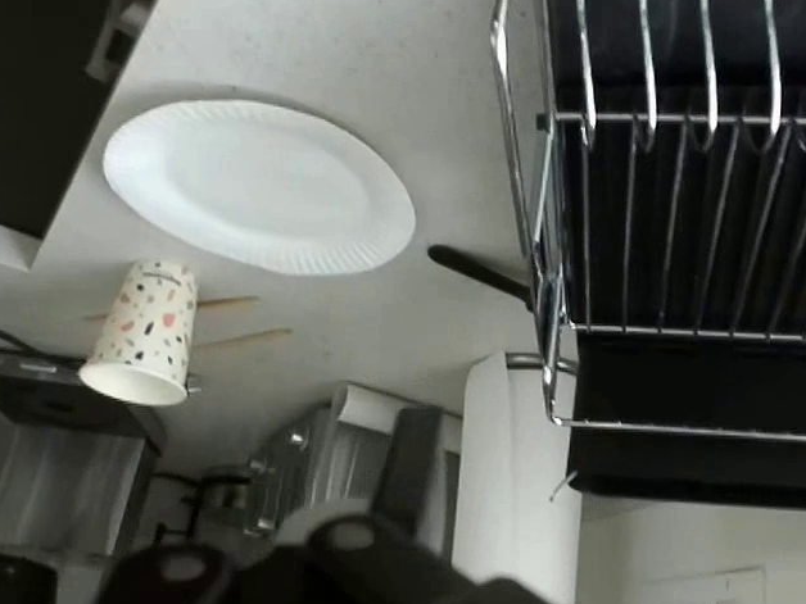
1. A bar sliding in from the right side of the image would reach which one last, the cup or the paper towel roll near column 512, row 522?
the cup
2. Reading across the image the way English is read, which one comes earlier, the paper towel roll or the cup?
the cup
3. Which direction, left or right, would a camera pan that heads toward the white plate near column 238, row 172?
left
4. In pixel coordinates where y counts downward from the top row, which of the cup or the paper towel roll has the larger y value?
the paper towel roll
